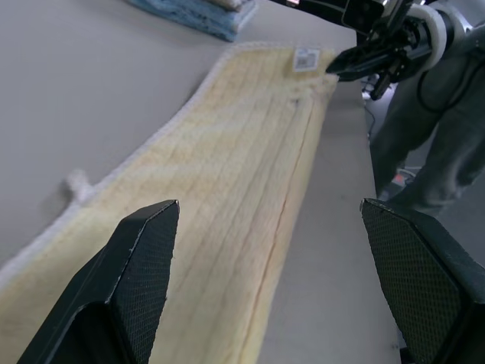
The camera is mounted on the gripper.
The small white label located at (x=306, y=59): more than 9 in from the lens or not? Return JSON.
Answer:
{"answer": true}
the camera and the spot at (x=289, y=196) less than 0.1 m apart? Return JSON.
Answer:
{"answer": false}
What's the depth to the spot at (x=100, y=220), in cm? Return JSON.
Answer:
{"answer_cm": 16.2}
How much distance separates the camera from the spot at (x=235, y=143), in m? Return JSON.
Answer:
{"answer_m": 0.239}
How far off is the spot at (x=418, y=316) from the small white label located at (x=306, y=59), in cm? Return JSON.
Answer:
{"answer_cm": 36.0}
